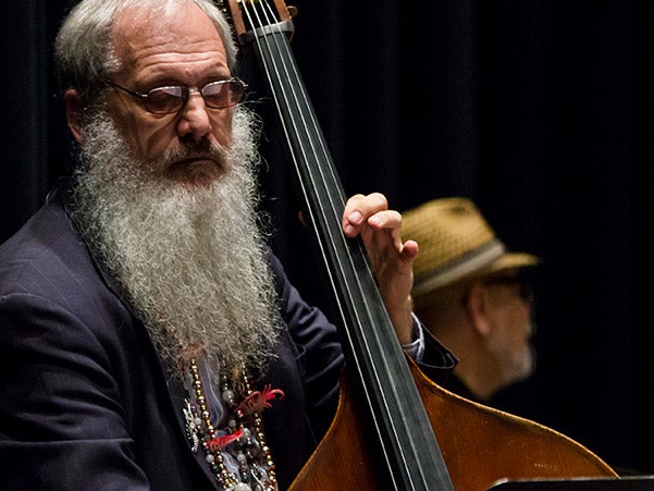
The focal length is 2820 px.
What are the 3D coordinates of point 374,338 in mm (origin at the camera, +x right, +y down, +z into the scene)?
(61, 118, 3609)

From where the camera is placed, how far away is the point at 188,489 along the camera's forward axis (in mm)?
3758

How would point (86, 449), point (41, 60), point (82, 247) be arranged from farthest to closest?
point (41, 60) > point (82, 247) > point (86, 449)

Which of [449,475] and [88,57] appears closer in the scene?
[449,475]

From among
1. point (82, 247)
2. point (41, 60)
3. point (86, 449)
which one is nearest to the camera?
point (86, 449)

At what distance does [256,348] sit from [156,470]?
53 centimetres

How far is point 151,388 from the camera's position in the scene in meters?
3.80

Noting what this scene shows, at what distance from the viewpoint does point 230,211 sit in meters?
4.24

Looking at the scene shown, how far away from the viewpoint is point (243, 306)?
4.19 metres

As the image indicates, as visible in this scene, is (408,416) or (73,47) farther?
(73,47)

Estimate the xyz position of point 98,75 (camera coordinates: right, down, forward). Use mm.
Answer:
(-336, -249, 4148)

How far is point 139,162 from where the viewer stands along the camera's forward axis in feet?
13.4

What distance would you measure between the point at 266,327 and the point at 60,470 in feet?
3.17

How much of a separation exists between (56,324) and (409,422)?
18.1 inches

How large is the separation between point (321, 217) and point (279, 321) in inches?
24.0

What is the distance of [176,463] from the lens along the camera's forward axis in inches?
147

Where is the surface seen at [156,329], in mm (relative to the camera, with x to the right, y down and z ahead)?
(-235, 115, 3895)

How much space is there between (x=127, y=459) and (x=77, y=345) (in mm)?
209

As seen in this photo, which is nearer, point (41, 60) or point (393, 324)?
point (393, 324)

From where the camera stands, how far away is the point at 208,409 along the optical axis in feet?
13.2

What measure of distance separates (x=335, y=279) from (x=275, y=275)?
99cm

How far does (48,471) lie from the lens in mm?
3308

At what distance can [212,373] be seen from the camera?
13.4ft
